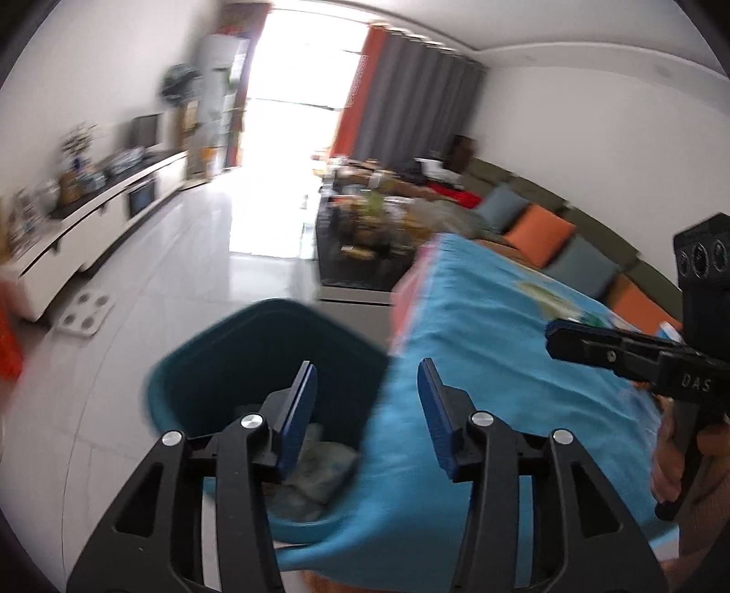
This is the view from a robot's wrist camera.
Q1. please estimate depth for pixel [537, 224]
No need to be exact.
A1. 67 in

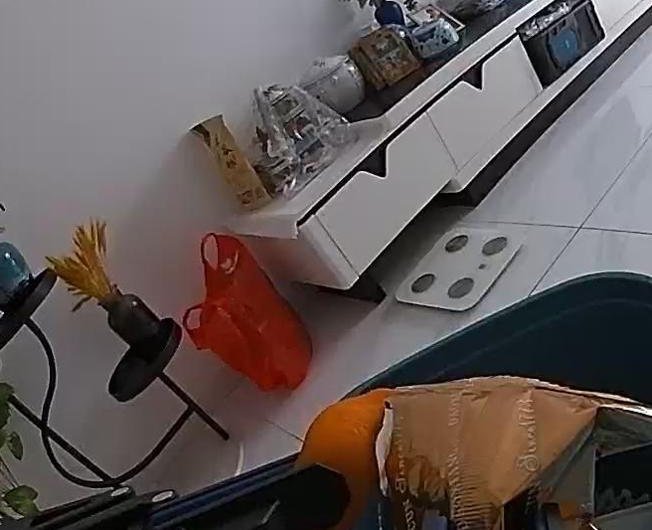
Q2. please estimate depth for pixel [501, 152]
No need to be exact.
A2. 73 in

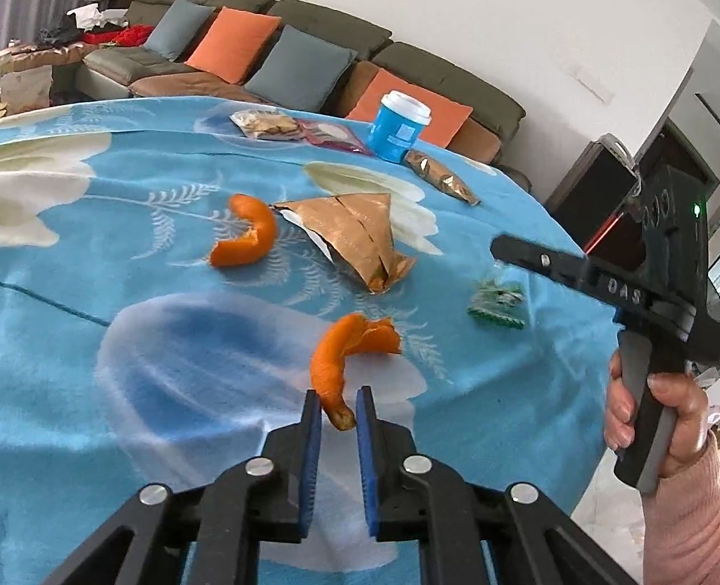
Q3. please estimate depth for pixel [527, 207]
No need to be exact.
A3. 21 in

